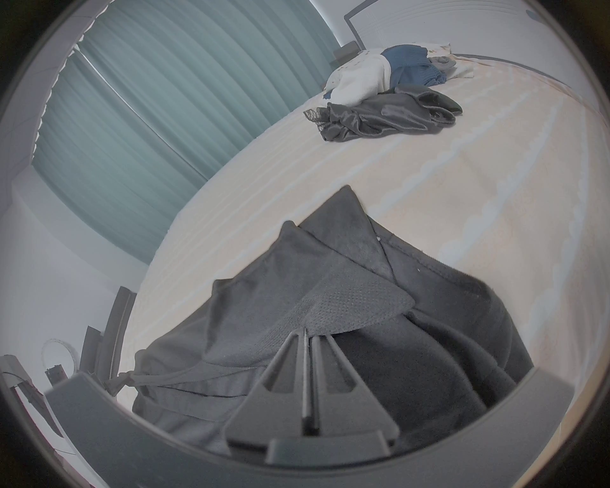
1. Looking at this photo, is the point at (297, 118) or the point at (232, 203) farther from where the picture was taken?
point at (297, 118)
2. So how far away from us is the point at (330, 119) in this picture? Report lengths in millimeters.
263
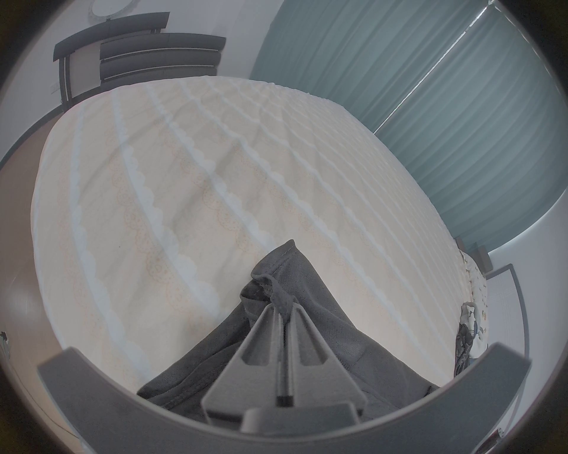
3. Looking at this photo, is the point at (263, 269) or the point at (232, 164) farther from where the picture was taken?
point at (232, 164)
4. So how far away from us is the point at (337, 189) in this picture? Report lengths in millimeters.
268
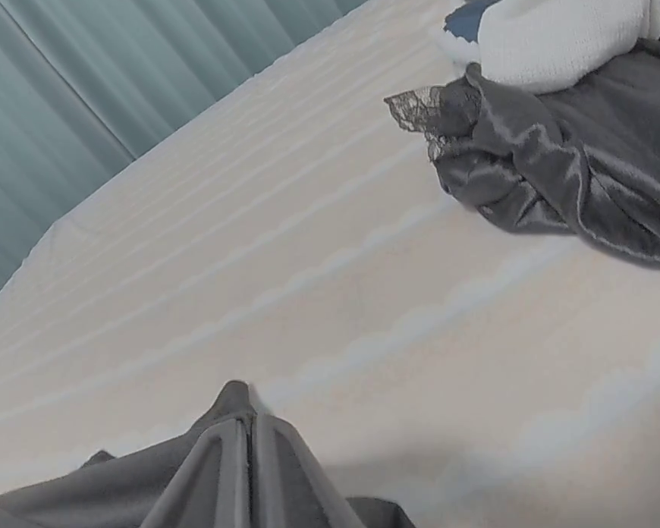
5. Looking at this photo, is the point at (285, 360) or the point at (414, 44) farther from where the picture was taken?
point at (414, 44)
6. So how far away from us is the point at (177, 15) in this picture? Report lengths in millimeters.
1156
